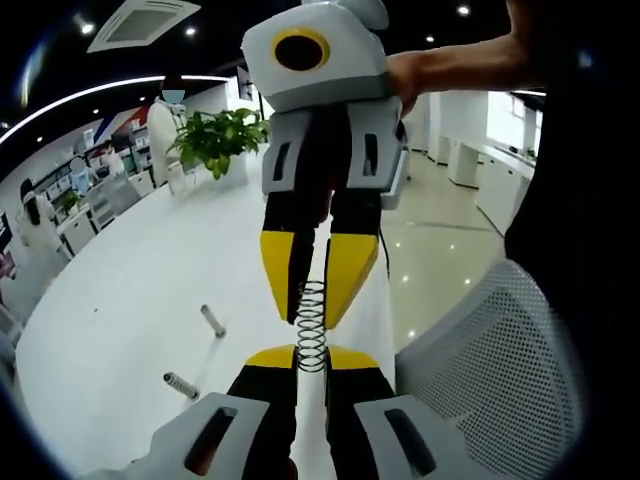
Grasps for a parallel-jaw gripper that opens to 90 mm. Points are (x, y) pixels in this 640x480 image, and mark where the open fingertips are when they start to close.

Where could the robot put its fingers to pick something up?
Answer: [[174, 407], [192, 367]]

